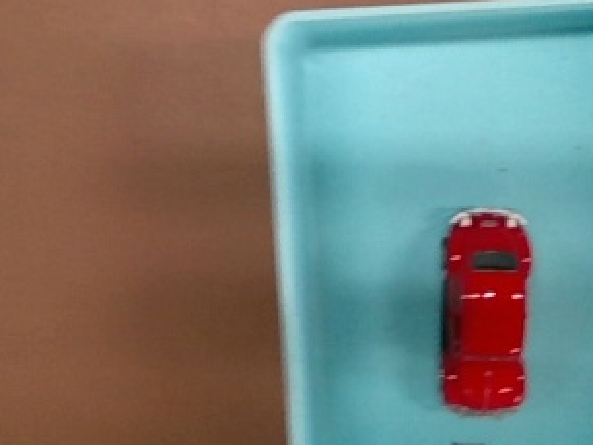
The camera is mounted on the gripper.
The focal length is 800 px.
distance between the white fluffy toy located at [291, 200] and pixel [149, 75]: Can't see any white fluffy toy
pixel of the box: [285, 295]
